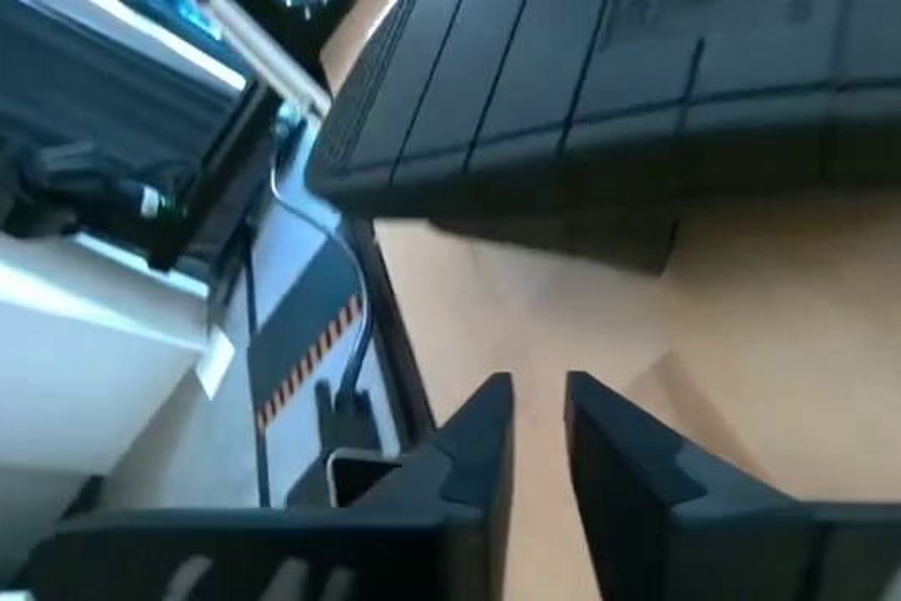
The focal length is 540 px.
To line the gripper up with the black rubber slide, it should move 0.2 centimeters left and 5.4 centimeters up.
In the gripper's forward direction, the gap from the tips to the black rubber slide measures 4.3 centimeters.
